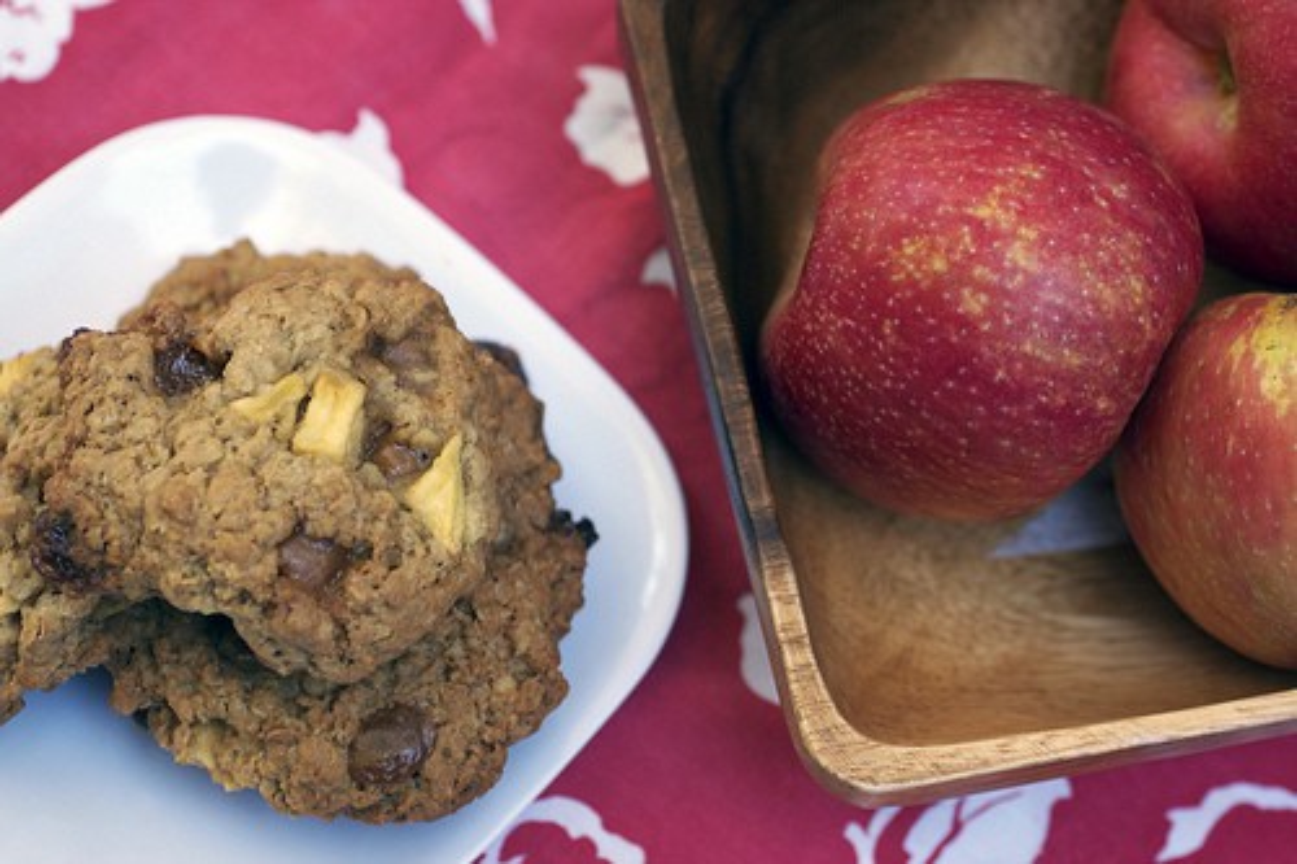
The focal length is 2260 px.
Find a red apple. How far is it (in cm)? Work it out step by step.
Position in the image: (979, 299)
Endpoints: (849, 486), (1103, 112)
Span in the image = sqrt((1103 - 849)**2 + (486 - 112)**2) = 452 px
Real span ~ 7.5 cm
Distance from the camera = focal length * real span / span in the image = 2260 * 7.5 / 452 = 37.5 cm
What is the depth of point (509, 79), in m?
0.45
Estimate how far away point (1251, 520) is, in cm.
37.8
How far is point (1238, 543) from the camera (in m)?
0.38
